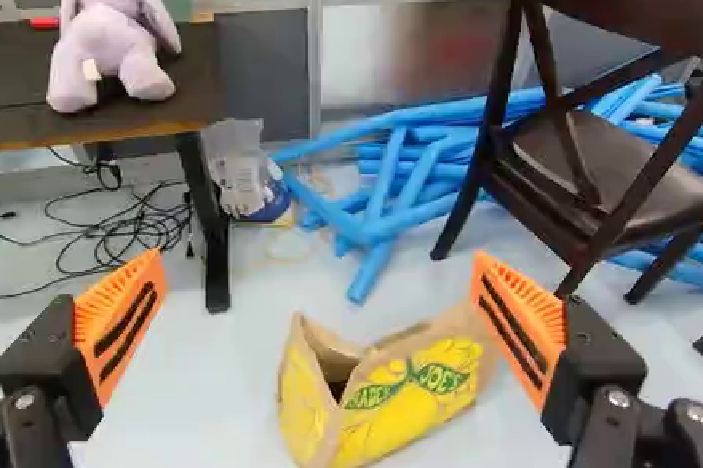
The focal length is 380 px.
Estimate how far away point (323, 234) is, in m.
1.309
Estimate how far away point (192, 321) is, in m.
1.063
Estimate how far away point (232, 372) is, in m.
0.961
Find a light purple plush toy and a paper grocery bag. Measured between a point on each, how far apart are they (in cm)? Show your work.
Light purple plush toy: pixel (114, 18), depth ≈ 66.0 cm
Paper grocery bag: pixel (355, 404), depth ≈ 69.8 cm
Difference across the image ≈ 81.3 cm
Depth difference = 69.8 - 66.0 = 3.8 cm
Straight-line distance = sqrt(difference across the image^2 + depth difference^2) = sqrt(81.3^2 + 3.8^2) = 81.4 cm
